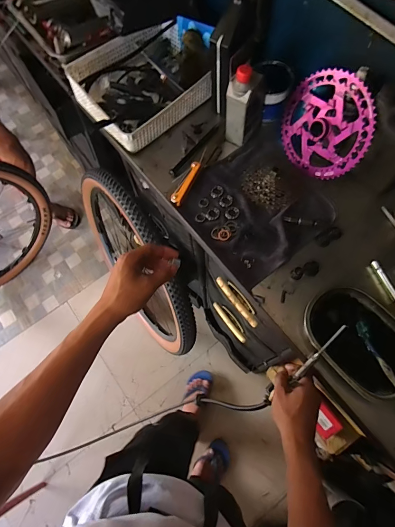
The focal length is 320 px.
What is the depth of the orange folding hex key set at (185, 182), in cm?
69.8
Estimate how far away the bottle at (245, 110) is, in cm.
69.6
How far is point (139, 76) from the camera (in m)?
0.732
